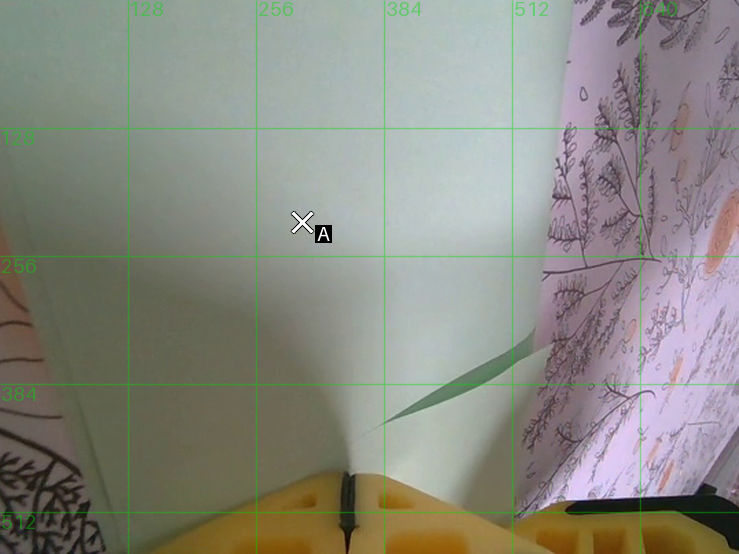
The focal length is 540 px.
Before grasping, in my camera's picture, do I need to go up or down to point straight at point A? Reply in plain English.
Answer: Head up to aim at point A.
